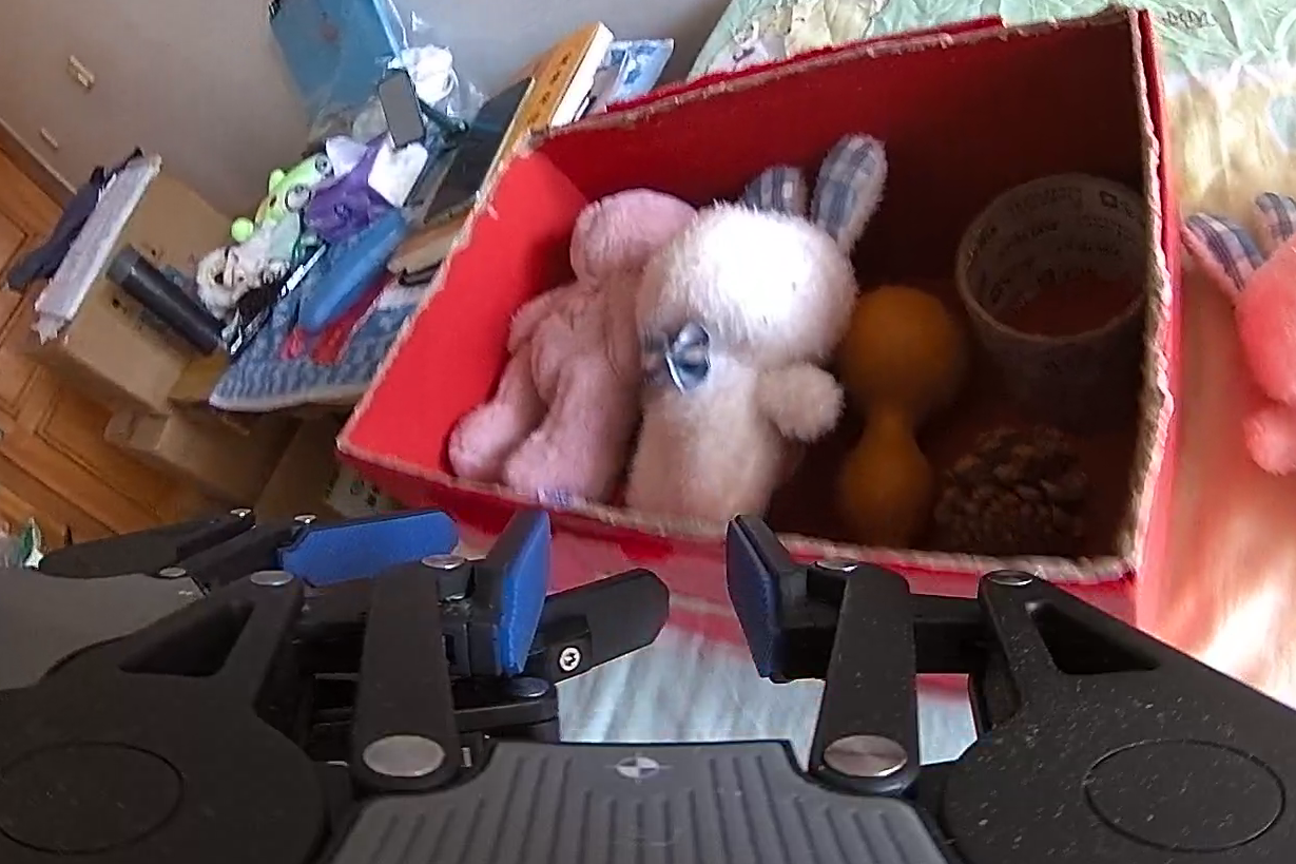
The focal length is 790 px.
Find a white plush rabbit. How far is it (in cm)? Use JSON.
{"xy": [734, 337], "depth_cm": 26.1}
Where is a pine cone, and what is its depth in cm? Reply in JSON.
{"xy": [1008, 484], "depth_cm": 22.2}
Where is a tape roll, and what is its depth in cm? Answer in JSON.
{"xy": [1056, 284], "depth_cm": 30.6}
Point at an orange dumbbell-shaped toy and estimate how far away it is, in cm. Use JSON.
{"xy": [892, 389], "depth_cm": 27.7}
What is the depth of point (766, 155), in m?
0.332
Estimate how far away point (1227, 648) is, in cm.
18.5
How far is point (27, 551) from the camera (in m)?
1.657
